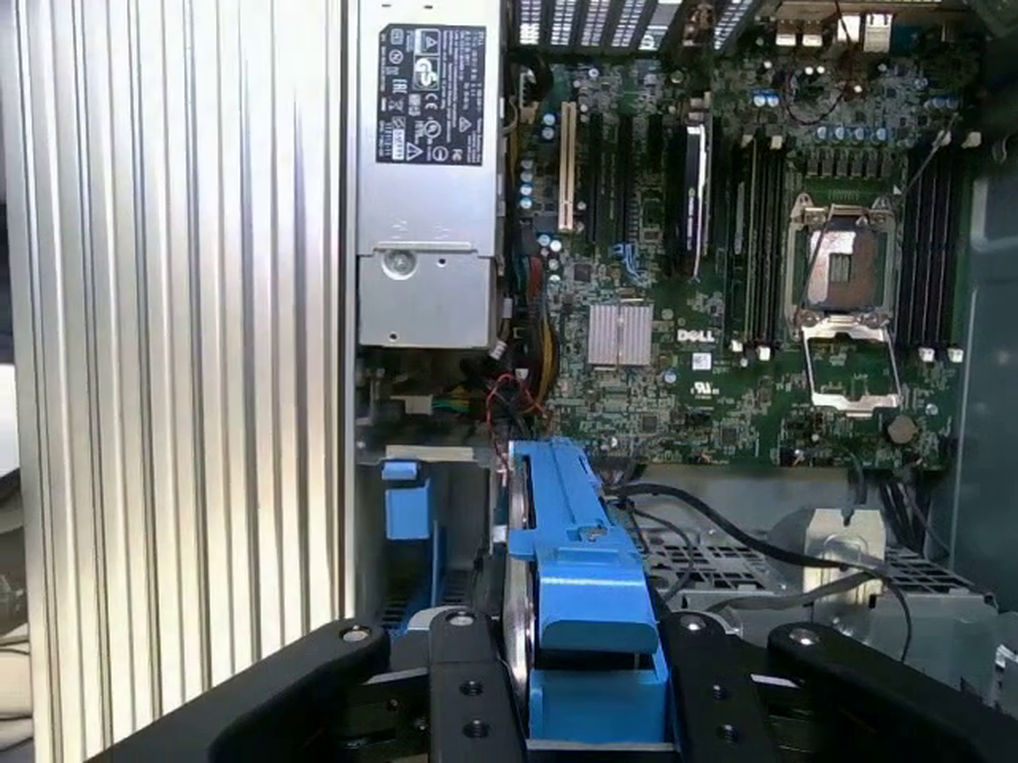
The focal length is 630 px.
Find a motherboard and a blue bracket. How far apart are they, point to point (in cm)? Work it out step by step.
Motherboard: pixel (743, 218), depth ≈ 44.3 cm
Blue bracket: pixel (595, 611), depth ≈ 9.5 cm
Gap across the image ≈ 21.8 cm
Depth gap = 44.3 − 9.5 = 34.8 cm
Total distance = √(gap across the image² + depth gap²) = √(21.8² + 34.8²) = 41.1 cm
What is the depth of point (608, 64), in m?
0.44
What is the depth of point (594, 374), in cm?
45.4
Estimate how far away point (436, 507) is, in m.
0.34
